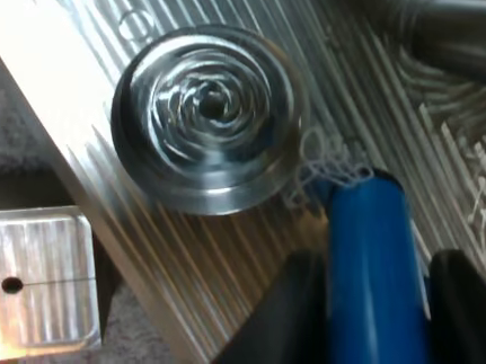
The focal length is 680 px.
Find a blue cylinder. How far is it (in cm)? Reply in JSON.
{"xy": [376, 308], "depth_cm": 10.3}
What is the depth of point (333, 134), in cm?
15.0
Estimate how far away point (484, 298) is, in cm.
9.1
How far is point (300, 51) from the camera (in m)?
0.145
